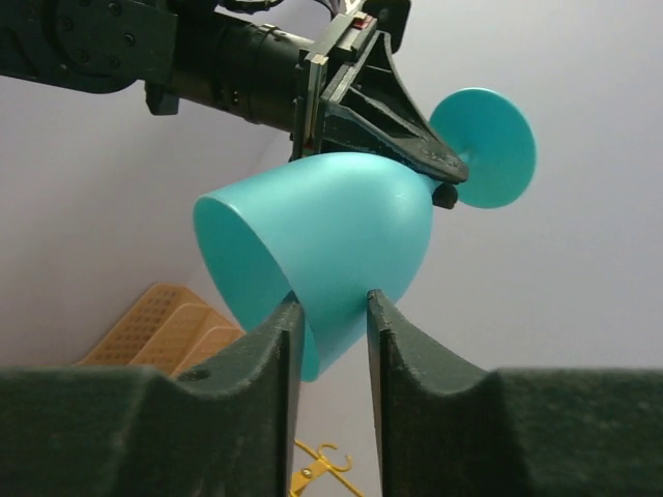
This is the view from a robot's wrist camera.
Of pixel (615, 87) and pixel (380, 54), the one farther from the camera is pixel (615, 87).
Comparing pixel (212, 206) and pixel (549, 317), the smaller distance from the camera belongs to pixel (212, 206).
Pixel (290, 55) is at a depth of 23.1 cm.
